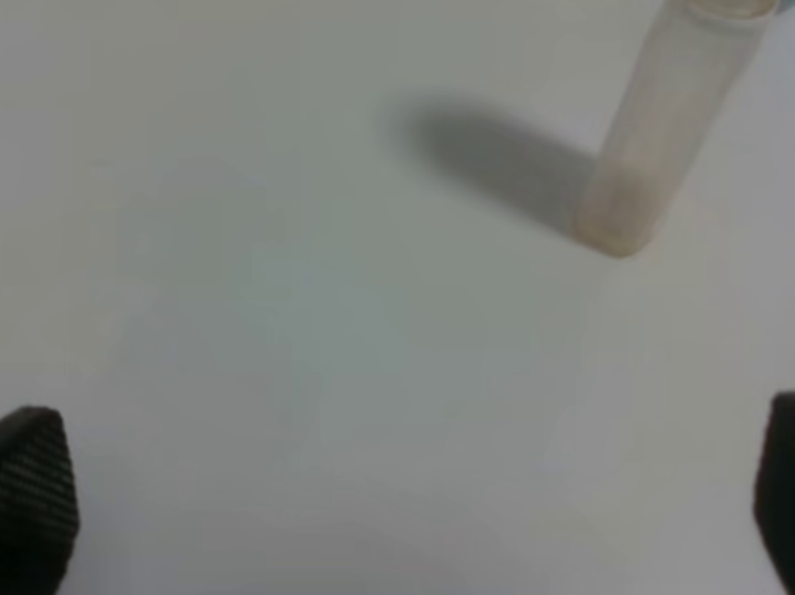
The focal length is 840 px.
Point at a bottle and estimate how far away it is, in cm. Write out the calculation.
Position in the image: (710, 24)
Edges: (633, 74), (714, 115)
Size in the image = √((714 − 633)² + (115 − 74)²) = 91 px
Real size ≈ 3.4 cm
Distance = focal length × real size ÷ size in the image = 840 × 3.4 ÷ 91 = 31.4 cm
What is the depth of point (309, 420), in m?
0.34
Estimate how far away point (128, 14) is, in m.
0.47
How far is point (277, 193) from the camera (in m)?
0.40
